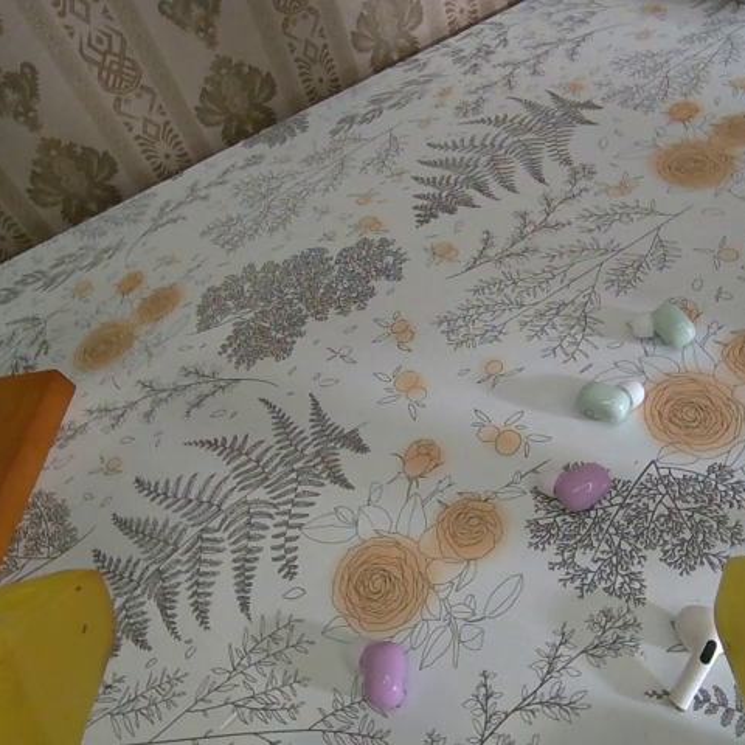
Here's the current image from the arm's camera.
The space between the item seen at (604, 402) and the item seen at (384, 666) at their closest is 121 mm.
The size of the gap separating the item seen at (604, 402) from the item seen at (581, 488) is 24 mm.
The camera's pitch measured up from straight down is 41°.
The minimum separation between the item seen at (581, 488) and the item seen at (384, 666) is 81 mm.
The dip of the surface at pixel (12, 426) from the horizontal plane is 2°.
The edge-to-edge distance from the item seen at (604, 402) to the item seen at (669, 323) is 29 mm.
